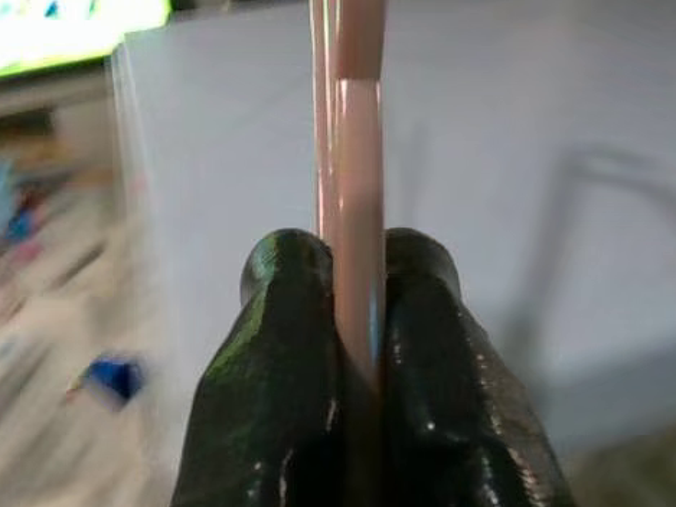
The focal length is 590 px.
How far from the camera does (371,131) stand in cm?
7.7

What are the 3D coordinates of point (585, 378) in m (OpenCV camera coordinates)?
(0.098, 0.049, 0.239)

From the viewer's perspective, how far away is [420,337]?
0.07 m

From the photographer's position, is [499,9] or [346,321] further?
[499,9]

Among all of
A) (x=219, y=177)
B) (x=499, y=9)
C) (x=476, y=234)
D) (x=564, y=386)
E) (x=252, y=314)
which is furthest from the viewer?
(x=499, y=9)

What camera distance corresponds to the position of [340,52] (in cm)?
7.9

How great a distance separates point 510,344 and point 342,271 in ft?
0.58

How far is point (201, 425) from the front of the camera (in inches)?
2.43

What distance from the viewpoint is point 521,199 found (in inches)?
13.09

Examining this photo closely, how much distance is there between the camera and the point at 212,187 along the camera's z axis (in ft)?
1.18

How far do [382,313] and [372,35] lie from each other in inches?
1.47

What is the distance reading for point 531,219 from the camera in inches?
12.35

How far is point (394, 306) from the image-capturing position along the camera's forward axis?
74 mm

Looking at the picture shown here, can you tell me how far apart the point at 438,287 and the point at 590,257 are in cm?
23.2

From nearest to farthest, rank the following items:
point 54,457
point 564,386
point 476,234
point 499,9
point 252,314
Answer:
point 252,314 < point 564,386 < point 476,234 < point 499,9 < point 54,457

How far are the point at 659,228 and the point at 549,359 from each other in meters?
0.12

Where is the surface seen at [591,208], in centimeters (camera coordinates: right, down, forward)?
(13.7, -2.5, 32.2)

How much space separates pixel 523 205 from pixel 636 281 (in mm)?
79

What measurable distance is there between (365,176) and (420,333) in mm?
22

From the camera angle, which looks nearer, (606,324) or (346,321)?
(346,321)

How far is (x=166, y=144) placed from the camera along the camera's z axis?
429 millimetres

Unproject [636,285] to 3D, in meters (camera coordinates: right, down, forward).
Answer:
(0.130, 0.014, 0.264)

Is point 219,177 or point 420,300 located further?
point 219,177
